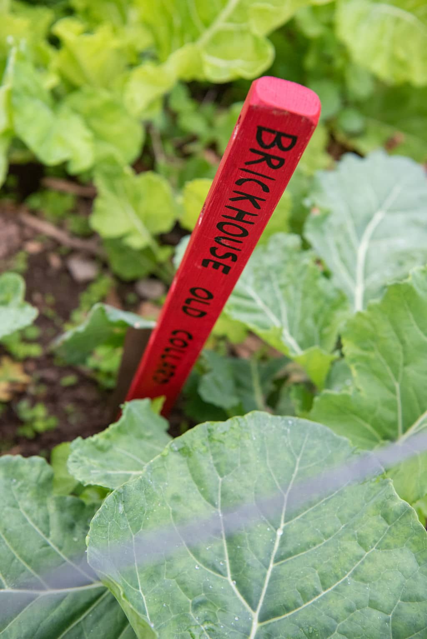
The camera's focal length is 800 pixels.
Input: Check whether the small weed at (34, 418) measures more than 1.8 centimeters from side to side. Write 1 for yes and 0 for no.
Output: 1
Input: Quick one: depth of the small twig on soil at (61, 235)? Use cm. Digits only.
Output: 74.5
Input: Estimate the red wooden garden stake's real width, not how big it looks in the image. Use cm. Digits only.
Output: 3.3
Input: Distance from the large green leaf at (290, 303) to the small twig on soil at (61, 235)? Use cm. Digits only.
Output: 26.4
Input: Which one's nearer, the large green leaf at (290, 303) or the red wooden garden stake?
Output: red wooden garden stake
